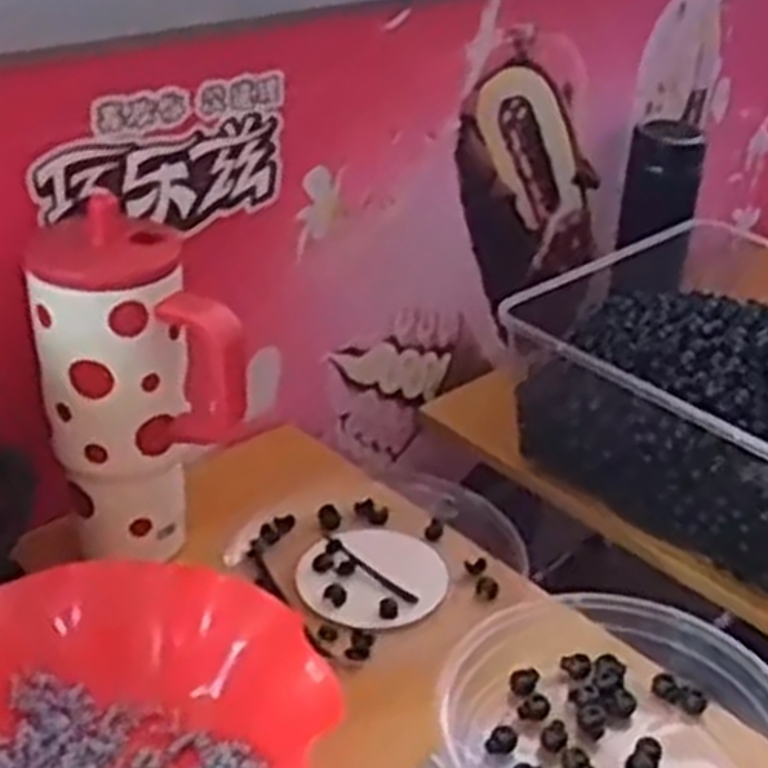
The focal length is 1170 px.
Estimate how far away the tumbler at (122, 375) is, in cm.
71.0
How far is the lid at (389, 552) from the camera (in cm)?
78.9
